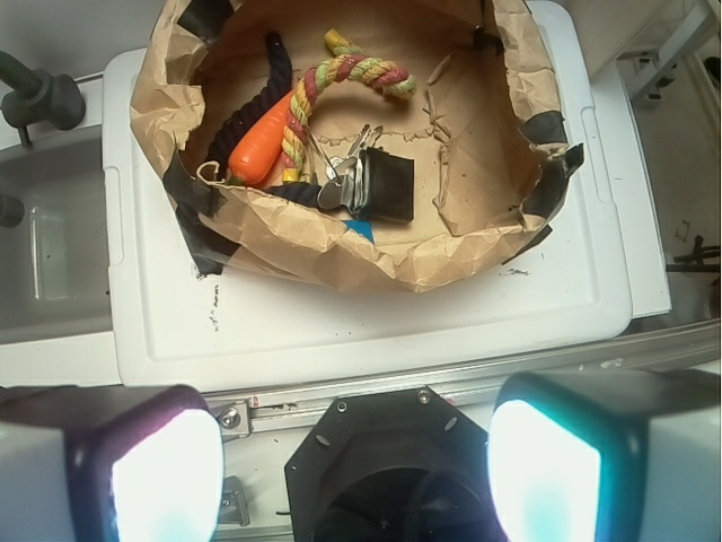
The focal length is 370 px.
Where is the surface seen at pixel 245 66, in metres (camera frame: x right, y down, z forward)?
(-0.089, -0.192, 0.331)

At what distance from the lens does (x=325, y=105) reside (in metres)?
0.33

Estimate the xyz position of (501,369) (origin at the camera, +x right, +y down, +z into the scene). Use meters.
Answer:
(0.142, 0.083, 0.328)

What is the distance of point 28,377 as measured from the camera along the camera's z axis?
1.113ft

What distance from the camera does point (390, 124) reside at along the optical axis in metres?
0.33

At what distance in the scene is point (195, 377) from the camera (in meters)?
0.33

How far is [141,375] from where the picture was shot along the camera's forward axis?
12.83 inches

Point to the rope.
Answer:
[339, 73]

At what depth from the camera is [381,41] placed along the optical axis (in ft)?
1.09

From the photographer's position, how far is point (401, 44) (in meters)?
0.33

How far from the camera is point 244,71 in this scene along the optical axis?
1.085 ft
